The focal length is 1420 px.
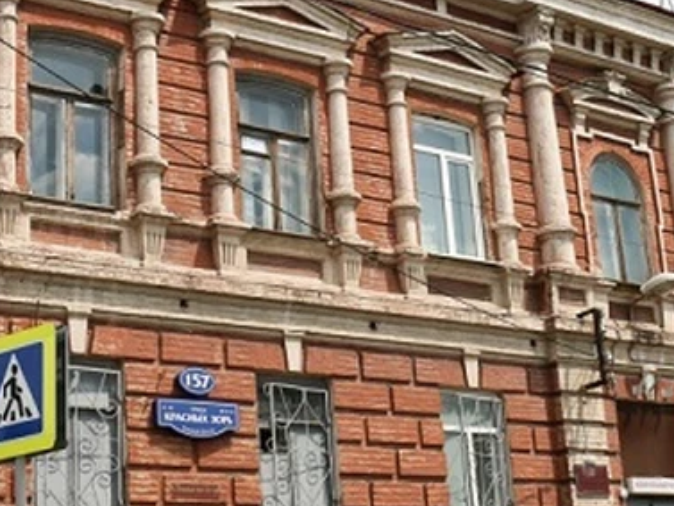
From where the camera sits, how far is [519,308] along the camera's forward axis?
54.4 feet

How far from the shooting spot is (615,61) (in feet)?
61.3

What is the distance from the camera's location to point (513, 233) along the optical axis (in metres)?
16.7

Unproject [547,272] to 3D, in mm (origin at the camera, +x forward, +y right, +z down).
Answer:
(16805, 2493, 231)

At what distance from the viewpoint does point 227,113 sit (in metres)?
14.8

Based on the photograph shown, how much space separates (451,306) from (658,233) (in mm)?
4119

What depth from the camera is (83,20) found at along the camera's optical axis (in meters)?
14.1

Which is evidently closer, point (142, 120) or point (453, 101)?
point (142, 120)

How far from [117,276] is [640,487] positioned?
717cm

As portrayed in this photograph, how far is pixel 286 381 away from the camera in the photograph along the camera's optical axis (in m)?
14.5

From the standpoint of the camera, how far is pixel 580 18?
18202 millimetres

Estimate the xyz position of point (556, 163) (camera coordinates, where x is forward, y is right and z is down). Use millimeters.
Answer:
(17357, 2686, -1094)

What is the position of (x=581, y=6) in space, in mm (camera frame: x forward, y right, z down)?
(18263, 3151, -3176)

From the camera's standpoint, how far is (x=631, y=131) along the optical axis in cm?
1872

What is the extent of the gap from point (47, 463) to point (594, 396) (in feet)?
22.6

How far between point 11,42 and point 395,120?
15.2 feet

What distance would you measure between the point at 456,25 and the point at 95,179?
5.34 m

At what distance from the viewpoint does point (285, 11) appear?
15.6 metres

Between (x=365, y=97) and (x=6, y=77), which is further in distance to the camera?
(x=365, y=97)

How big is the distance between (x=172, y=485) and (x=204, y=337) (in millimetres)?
1508
